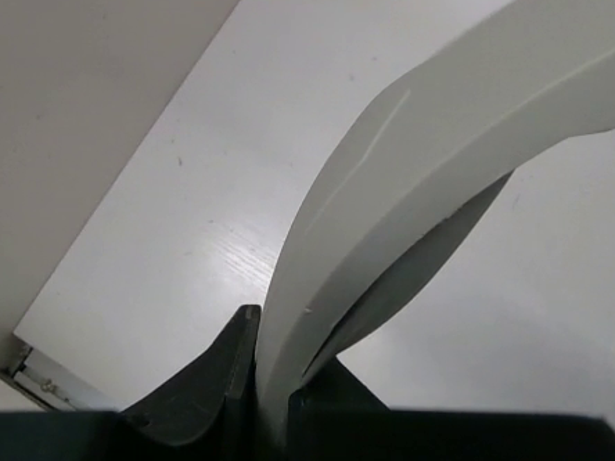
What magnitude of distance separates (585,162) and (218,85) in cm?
39.3

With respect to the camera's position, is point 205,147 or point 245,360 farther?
point 205,147

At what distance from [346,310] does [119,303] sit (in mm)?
510

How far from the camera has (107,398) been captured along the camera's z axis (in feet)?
1.72

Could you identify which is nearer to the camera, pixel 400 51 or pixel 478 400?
pixel 478 400

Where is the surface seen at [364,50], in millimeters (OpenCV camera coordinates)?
(62, -194, 599)

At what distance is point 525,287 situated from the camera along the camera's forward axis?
53.8cm

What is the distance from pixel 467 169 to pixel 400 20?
0.59 meters

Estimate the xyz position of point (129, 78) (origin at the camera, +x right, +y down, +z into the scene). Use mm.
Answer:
(-165, -141, 509)

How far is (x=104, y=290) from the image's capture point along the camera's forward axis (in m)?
0.55

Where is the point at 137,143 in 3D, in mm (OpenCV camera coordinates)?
(-180, -92, 579)

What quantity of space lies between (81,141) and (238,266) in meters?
0.19

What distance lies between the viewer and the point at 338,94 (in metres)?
0.59

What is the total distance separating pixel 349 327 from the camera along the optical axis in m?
0.09

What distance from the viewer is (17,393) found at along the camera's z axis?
0.52m

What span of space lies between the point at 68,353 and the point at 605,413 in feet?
1.73

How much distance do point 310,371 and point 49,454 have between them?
6.1cm

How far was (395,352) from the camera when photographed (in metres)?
0.53

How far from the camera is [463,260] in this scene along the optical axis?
54.5cm

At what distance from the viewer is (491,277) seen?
541 millimetres

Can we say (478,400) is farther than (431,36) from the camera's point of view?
No

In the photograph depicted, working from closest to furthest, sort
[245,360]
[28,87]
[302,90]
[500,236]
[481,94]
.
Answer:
[481,94] < [245,360] < [28,87] < [500,236] < [302,90]

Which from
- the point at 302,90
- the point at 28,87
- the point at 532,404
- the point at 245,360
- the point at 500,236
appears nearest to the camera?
the point at 245,360
